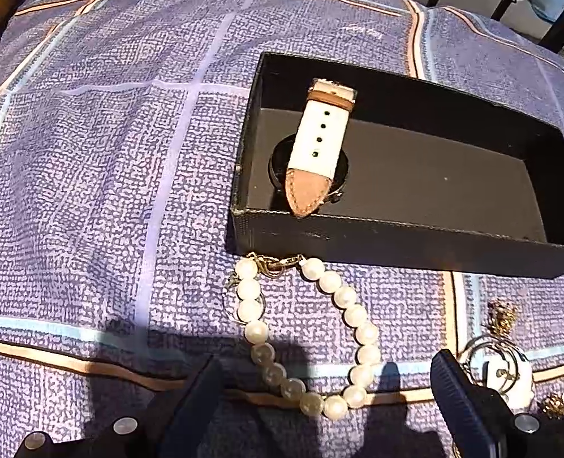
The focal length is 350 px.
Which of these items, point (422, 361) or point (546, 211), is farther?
point (546, 211)

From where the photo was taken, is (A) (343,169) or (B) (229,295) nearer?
(B) (229,295)

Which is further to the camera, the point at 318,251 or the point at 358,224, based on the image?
the point at 318,251

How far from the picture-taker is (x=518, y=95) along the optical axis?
0.787 ft

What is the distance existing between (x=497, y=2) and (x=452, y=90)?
1.006 m

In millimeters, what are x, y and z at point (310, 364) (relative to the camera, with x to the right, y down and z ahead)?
(11, 57, 137)

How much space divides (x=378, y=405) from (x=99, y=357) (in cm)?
12.2

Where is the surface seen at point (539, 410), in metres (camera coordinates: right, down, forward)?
(0.136, 0.096, 0.128)

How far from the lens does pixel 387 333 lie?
0.485 feet

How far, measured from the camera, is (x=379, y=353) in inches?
5.54

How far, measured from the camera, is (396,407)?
0.131m

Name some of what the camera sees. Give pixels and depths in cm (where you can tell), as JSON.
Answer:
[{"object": "black open box", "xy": [401, 244], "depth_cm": 13.9}, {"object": "white card", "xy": [495, 368], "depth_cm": 14.0}, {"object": "white-strap watch", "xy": [319, 143], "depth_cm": 12.2}, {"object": "pearl bracelet", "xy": [311, 335]}]

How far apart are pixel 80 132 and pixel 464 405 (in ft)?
0.733

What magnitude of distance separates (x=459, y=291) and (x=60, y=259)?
0.199m

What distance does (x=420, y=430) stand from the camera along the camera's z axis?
4.96 inches

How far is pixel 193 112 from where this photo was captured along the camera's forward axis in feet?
0.619

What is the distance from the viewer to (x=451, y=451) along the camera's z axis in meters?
0.121

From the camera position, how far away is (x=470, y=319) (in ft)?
0.505
